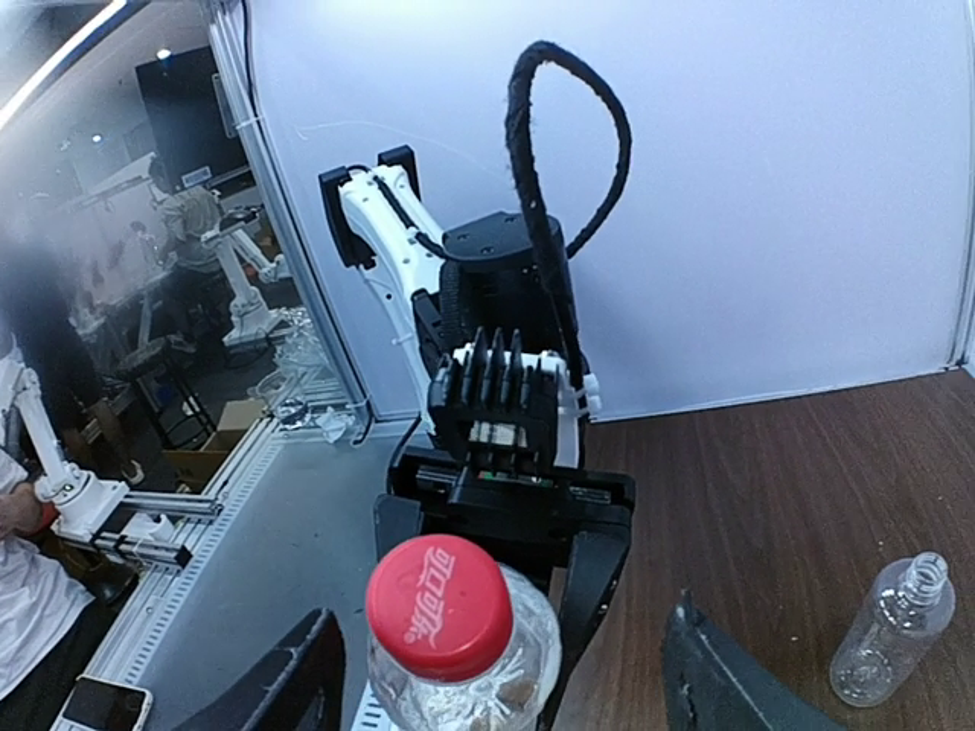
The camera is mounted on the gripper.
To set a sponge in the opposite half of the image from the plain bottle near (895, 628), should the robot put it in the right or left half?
Left
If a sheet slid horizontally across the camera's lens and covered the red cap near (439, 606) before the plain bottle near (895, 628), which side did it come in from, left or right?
Left
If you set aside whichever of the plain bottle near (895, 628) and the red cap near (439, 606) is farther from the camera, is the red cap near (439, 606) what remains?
Yes
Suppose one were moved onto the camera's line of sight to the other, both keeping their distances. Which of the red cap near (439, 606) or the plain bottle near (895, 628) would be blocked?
The plain bottle
